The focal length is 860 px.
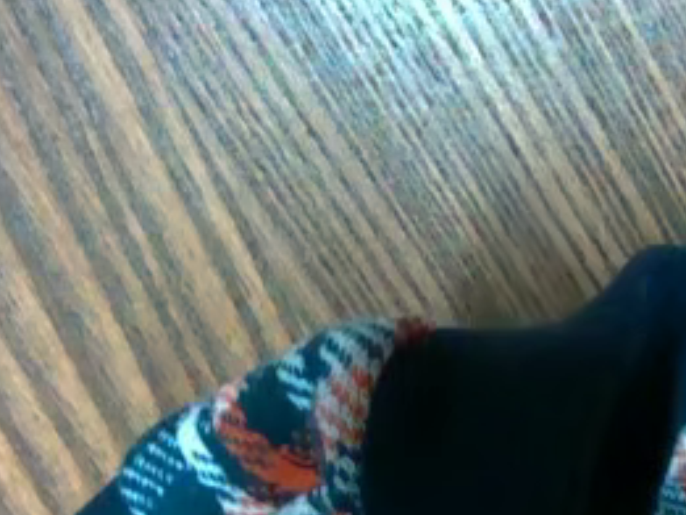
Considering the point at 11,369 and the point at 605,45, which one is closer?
the point at 605,45

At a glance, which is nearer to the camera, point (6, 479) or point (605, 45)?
point (605, 45)

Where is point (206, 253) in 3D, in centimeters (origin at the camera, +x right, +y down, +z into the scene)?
(-1.8, 0.0, 11.9)

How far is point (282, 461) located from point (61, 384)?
4.0 cm

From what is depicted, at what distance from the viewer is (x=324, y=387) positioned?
100 millimetres

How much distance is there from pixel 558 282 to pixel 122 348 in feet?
0.198

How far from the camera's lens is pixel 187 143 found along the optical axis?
11.7cm

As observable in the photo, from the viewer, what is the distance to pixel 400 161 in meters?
0.112

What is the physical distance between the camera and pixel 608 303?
0.104 meters

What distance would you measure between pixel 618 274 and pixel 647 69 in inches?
1.02

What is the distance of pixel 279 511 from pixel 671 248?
5.9 cm

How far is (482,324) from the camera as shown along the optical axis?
113 mm

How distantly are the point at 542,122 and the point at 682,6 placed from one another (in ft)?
0.072

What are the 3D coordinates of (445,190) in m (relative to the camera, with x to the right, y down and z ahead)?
(0.014, -0.009, 0.111)

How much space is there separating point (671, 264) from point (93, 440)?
0.083m

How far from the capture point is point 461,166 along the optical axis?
4.35 inches

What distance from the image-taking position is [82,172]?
120mm

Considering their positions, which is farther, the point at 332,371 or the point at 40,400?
the point at 40,400

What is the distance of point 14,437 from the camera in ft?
0.419

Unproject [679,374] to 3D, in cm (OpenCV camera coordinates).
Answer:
(4.2, 1.4, 10.1)

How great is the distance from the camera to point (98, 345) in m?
0.123
